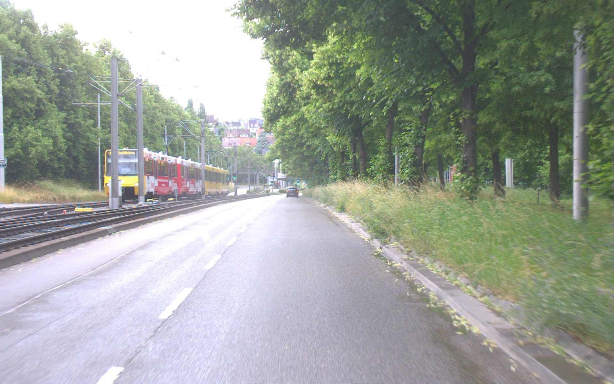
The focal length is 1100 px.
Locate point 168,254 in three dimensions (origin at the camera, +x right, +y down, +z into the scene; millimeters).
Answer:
(-2529, 1218, 20217)

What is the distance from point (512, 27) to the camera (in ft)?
65.6

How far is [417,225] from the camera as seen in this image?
19879mm

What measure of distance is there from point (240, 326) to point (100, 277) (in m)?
5.22

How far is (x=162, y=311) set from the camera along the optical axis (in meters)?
12.1

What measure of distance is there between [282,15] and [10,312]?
11.7m

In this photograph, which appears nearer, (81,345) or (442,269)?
(81,345)

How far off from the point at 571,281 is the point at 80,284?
7.92 meters

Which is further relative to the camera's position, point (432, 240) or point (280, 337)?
point (432, 240)

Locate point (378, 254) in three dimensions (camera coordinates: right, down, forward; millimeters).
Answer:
(1428, 1273, 21295)

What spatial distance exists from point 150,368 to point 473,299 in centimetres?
511

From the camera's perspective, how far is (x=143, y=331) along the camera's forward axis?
34.9ft

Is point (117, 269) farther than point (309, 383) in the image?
Yes

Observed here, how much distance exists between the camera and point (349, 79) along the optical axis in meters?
40.3

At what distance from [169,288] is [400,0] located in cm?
880

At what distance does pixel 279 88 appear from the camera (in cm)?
6196

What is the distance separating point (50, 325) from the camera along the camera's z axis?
1084 cm

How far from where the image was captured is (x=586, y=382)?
814cm

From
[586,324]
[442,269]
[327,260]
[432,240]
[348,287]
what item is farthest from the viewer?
[327,260]

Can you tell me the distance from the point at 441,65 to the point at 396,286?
7.45 metres

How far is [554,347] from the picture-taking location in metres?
9.04

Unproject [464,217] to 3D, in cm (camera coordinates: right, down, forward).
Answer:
(245, 44, 1677)

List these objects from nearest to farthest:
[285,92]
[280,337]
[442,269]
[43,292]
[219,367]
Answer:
[219,367]
[280,337]
[43,292]
[442,269]
[285,92]
